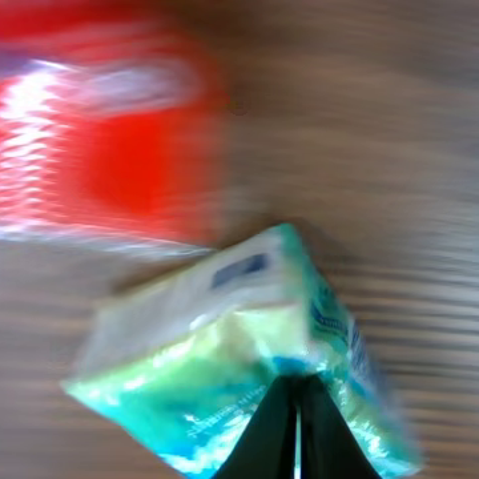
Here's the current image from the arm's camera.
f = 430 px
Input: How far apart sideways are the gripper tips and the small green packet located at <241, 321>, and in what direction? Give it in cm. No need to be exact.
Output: Lining my fingers up with the small green packet located at <241, 321> takes a sideways move of 1 centimetre left.
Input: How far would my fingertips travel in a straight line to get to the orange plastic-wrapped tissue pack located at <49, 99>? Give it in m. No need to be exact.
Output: The orange plastic-wrapped tissue pack located at <49, 99> lies roughly 0.08 metres from the fingertips.
